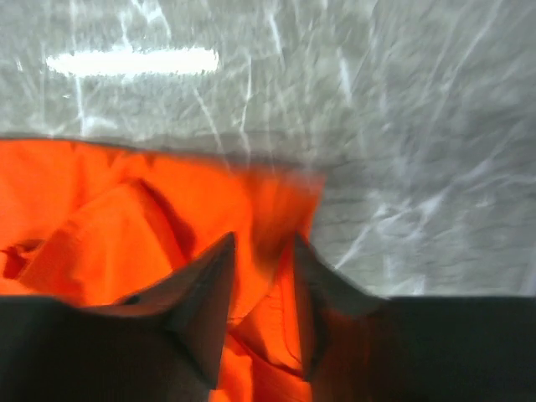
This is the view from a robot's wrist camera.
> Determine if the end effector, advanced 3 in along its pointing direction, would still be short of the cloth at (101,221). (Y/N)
N.
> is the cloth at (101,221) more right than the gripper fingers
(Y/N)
N.
